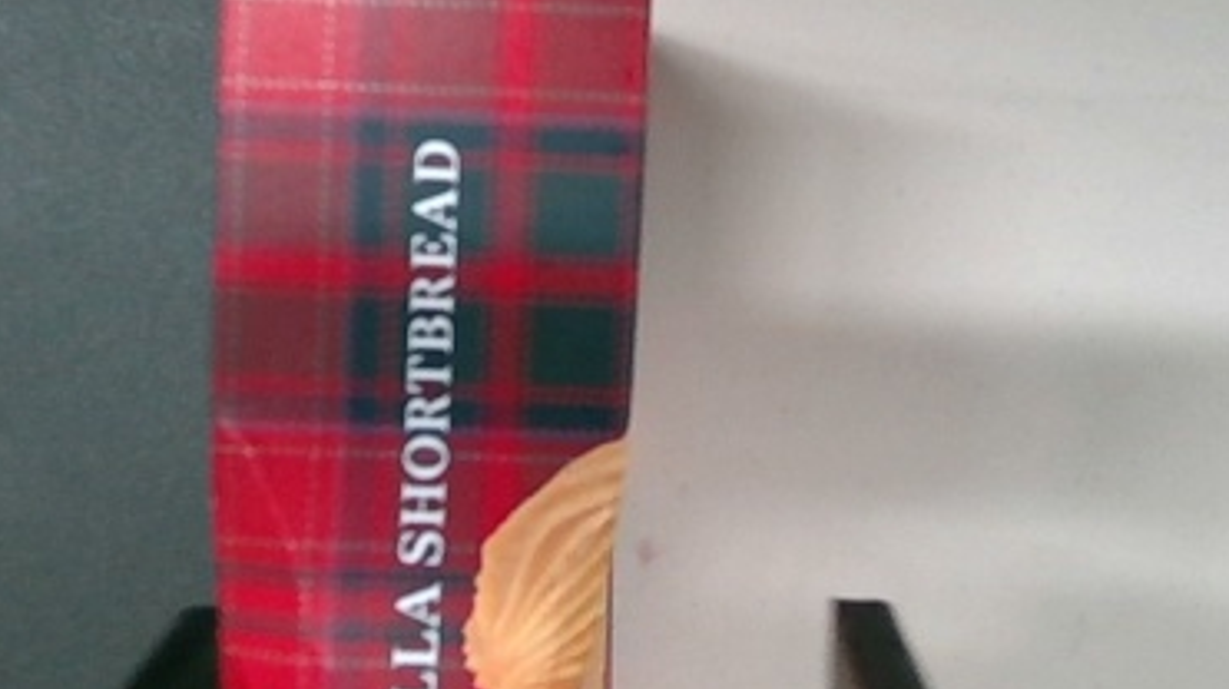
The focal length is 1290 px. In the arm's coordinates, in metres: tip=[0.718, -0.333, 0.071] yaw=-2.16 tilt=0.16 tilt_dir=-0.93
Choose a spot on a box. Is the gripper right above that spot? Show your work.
Box: pixel (425, 342)
Going straight down, the gripper lands at: (526, 634)
Error right in the picture ≈ -0.008 m
Error up in the picture ≈ 0.043 m
Picture right, in the arm's axes = (cos(yaw), sin(yaw)) = (cos(-2.16), sin(-2.16)) = (-0.556, -0.831)
Picture up, in the arm's axes = (-sin(yaw), cos(yaw)) = (0.831, -0.556)
Move = error right × picture right + error up × picture up = -0.008 × (-0.556, -0.831) + 0.043 × (0.831, -0.556) = (0.040, -0.017) m
Goal = tip + move = (0.718, -0.333) + (0.040, -0.017) = (0.758, -0.350) m
Distance to move = √(0.040² + (-0.017)²) = 0.043 m
Lined up (within 0.02 m)? 0.043 ≥ 0.02, so no
